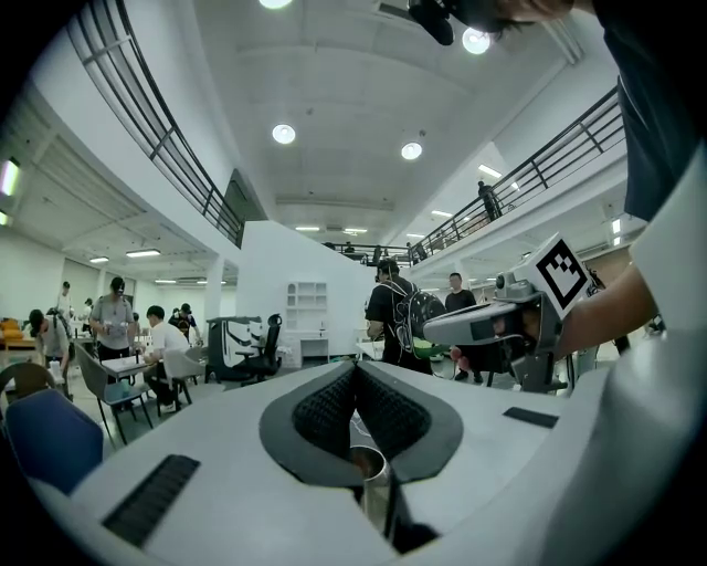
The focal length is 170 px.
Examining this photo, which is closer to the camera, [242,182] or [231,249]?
[231,249]

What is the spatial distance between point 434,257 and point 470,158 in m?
3.387

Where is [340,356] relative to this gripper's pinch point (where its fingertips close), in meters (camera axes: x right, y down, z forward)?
(-0.346, 1.966, 4.057)

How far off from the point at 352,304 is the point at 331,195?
5.084 metres

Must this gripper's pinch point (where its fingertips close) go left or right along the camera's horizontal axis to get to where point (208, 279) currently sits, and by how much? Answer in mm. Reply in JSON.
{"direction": "left", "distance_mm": 3215}

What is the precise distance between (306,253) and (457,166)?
5.413 m

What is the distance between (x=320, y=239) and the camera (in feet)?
31.140

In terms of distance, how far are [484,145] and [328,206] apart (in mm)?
6485

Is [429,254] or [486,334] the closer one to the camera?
[486,334]

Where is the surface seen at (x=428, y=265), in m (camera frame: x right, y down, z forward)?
(2.754, -0.522, 5.880)

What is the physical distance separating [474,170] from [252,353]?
8.042m

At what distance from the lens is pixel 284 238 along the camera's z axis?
4536 millimetres

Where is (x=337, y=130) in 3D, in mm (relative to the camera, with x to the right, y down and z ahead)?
(-477, -4405, 3967)

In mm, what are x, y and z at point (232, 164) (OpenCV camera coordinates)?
(-3417, -3274, 3545)

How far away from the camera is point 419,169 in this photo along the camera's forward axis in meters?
5.305

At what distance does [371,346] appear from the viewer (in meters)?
1.868

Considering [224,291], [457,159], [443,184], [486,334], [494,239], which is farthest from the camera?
[224,291]

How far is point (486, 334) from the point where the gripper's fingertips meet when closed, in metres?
0.122

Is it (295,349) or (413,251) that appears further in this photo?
(413,251)

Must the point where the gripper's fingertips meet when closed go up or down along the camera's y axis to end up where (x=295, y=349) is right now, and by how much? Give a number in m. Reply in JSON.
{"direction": "down", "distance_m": 1.552}

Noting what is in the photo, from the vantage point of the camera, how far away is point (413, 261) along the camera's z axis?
23.432 feet

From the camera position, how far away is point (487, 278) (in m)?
6.144

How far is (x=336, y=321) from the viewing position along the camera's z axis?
4.264 meters

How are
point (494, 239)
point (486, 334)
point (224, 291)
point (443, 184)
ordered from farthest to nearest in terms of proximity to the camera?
point (224, 291), point (443, 184), point (494, 239), point (486, 334)

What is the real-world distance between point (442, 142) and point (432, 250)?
3.847m

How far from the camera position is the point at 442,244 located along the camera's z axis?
18.891 ft

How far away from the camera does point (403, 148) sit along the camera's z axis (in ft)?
12.302
